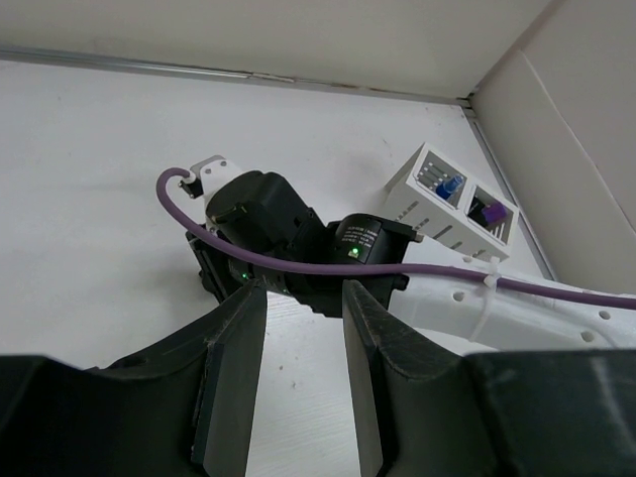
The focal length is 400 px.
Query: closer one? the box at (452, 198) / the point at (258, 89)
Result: the box at (452, 198)
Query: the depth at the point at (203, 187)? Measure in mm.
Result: about 384 millimeters
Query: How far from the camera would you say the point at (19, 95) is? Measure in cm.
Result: about 53.9 centimeters
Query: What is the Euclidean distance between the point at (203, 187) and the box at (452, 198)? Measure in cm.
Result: about 37.7 centimeters
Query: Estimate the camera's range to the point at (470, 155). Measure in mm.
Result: about 858 millimeters
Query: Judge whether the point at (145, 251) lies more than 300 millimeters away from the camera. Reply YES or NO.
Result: YES
